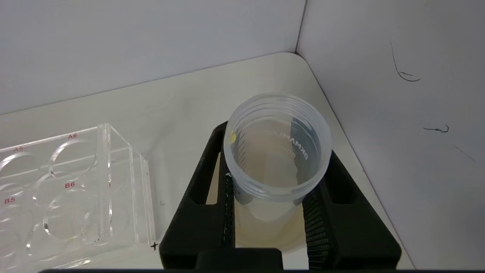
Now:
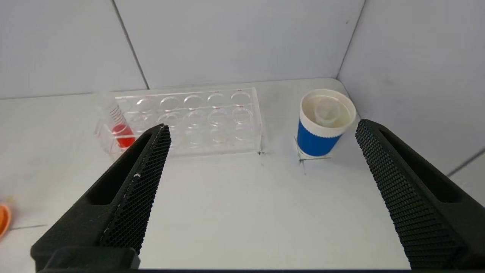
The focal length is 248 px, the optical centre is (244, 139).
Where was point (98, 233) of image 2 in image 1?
on the gripper
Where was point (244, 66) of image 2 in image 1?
[112, 59]
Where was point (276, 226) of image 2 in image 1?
out of view
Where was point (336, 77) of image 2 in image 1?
[295, 51]
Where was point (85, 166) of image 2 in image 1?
out of view
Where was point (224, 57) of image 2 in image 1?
[57, 50]
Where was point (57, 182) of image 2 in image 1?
out of view
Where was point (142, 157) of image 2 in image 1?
on the gripper
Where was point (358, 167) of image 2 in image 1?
hidden
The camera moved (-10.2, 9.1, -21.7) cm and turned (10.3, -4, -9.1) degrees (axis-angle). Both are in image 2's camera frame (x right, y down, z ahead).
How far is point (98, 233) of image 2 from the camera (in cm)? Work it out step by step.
In image 1: it moves with the camera, so can't triangulate
Depth by eye ≈ 6.7 cm
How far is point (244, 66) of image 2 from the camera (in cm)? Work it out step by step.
In image 1: (112, 59)
Lens distortion: small
Corrected for the turn = (112, 59) rotated by (-10.3, 4, 9.1) degrees = (148, 91)
Shift in x = 148 − 244 = -96 px
Pixels from centre = 148 − 244 = -96 px
Depth = (focal length × move right − pixels from centre × move ahead) ÷ shift = (248 × (-10.2) − (-96) × (-21.7)) ÷ (-96) = (-2529.6 − 2083.2) ÷ (-96) = -4612.8 ÷ (-96) = 48.1 cm
